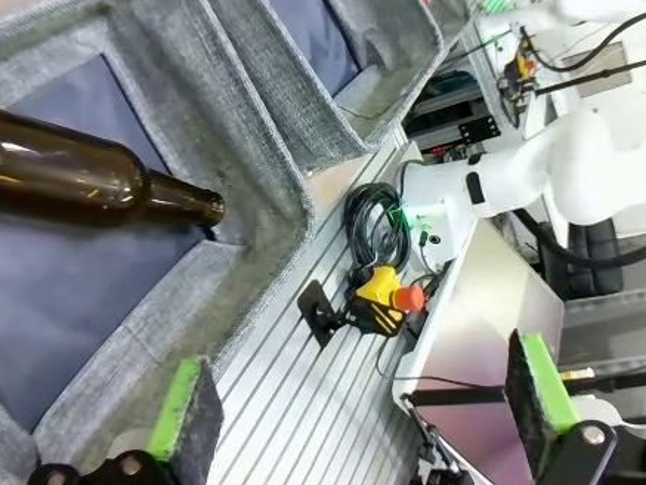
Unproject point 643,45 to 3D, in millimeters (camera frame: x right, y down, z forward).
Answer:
(1857, -1130, 2575)

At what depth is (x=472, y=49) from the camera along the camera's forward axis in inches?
69.47

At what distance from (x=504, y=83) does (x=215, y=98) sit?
1684 millimetres

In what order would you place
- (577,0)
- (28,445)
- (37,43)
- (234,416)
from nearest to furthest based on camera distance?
1. (28,445)
2. (37,43)
3. (234,416)
4. (577,0)

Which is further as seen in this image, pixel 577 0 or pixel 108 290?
pixel 577 0

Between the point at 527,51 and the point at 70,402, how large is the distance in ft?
6.51

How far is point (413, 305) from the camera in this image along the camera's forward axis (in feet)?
2.55

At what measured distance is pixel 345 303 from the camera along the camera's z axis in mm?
724

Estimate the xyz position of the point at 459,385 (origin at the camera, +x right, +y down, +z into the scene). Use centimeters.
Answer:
(24.0, 25.6, 91.3)

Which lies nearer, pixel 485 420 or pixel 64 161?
pixel 64 161

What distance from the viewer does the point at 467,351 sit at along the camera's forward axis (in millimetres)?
968

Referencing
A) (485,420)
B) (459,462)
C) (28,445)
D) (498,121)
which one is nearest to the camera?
(28,445)

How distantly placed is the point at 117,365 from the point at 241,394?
293mm

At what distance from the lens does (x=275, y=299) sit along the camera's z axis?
0.68 meters

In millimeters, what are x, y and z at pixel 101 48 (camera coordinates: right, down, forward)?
(-159, -136, 342)

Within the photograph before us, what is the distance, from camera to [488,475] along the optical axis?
0.88m

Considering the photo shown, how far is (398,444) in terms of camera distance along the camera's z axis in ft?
2.80

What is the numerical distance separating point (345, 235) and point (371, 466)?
0.36m

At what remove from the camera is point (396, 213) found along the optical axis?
917 millimetres

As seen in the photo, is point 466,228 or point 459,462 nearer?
point 459,462

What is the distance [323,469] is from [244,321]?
44.9cm

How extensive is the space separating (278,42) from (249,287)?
0.18m

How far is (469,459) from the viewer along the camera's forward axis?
837 mm
